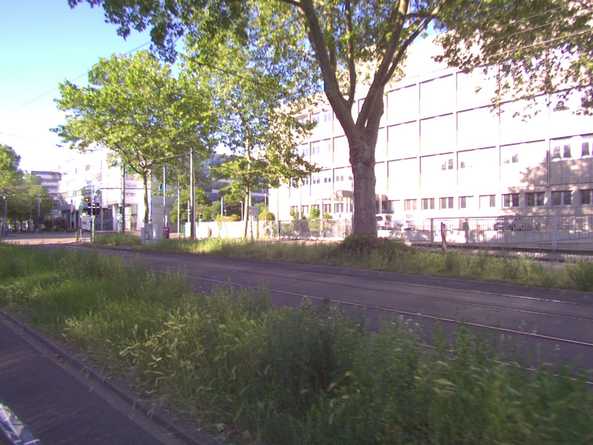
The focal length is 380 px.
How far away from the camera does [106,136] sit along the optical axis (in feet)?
93.0

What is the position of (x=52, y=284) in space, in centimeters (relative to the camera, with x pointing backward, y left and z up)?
(-766, 484, -119)

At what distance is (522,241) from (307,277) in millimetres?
20805

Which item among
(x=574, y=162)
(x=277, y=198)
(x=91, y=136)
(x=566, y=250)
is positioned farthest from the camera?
(x=277, y=198)

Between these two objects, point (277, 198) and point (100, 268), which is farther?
point (277, 198)

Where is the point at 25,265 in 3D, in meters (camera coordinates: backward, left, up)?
(-10.79, 7.56, -1.17)

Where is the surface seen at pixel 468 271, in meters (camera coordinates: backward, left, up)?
(-10.04, -4.56, -1.25)

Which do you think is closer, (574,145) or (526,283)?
(526,283)

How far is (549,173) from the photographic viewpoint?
38.4 m

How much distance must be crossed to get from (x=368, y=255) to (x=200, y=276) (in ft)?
18.8

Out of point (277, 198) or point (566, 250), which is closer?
point (566, 250)

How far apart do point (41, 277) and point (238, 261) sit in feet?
26.9

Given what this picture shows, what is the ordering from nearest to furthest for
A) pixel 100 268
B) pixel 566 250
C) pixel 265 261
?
pixel 100 268, pixel 265 261, pixel 566 250

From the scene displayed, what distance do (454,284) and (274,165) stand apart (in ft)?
46.8

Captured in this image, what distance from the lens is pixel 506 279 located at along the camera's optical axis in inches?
367

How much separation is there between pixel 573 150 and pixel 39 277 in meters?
53.2

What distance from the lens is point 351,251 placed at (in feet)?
45.6

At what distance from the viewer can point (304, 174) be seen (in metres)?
20.9

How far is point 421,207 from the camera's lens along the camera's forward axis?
4817 centimetres

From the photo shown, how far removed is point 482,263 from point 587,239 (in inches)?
499

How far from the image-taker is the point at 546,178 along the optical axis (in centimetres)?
3849

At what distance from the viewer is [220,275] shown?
12.3 meters

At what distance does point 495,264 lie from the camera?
10.0m
